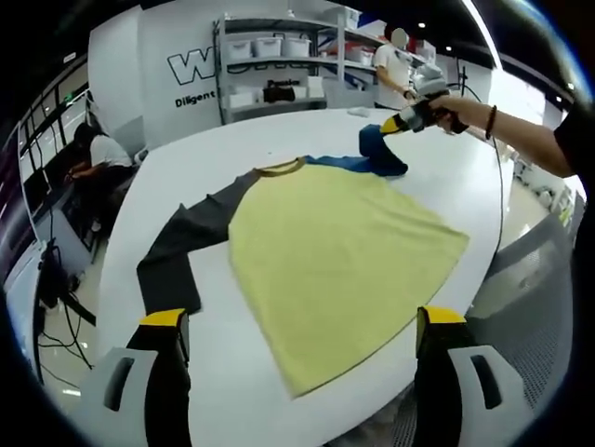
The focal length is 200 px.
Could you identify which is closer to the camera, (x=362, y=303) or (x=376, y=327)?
(x=376, y=327)

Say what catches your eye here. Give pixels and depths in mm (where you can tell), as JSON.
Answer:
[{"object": "blue sleeve", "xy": [367, 158], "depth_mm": 466}, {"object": "white counter", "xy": [232, 391]}, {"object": "dark grey sleeve", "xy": [181, 247], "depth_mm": 274}, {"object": "garment", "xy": [334, 251], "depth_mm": 271}, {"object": "brown collar", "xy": [279, 169], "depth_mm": 455}]

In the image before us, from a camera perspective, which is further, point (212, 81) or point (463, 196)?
point (212, 81)

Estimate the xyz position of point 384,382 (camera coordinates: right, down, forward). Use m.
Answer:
(0.083, 0.159, 0.137)

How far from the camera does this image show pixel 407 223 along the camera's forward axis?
31.1 cm

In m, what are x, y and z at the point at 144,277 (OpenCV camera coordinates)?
(-0.245, 0.084, 0.226)

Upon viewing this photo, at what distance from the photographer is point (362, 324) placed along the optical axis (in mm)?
191

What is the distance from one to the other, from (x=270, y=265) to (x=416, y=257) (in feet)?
0.694

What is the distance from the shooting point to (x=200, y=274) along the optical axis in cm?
24.4

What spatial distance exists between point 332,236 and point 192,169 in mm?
454

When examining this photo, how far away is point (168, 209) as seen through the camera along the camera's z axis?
1.184ft

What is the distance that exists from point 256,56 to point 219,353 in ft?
7.788

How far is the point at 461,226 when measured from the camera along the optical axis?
0.992ft

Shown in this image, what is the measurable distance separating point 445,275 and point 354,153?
1.408 feet

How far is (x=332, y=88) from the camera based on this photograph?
5.596 feet

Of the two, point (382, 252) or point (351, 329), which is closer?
point (351, 329)

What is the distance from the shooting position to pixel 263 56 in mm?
1506

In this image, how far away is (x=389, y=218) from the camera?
0.321m
